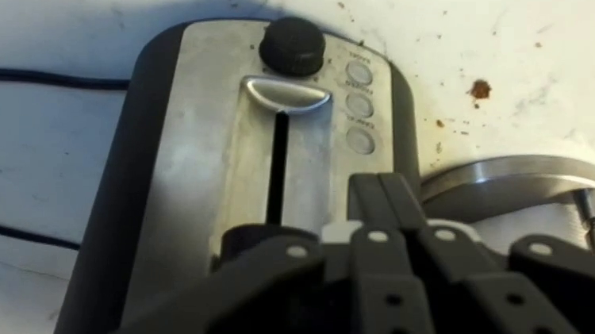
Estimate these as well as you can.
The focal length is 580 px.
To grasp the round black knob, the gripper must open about 1 in.
